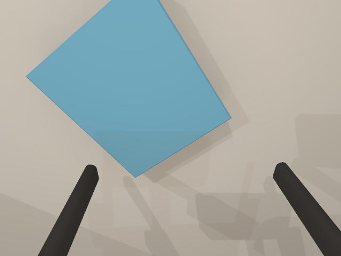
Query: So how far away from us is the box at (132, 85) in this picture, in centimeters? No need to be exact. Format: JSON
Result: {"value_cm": 10}
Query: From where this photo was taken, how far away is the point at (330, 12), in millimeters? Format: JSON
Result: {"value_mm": 110}
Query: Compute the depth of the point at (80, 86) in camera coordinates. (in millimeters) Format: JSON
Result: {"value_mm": 97}
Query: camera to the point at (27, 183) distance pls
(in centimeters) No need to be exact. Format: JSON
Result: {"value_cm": 15}
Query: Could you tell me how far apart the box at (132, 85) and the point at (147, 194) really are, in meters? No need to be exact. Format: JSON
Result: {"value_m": 0.10}
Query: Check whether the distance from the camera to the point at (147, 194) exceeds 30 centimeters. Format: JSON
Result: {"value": false}
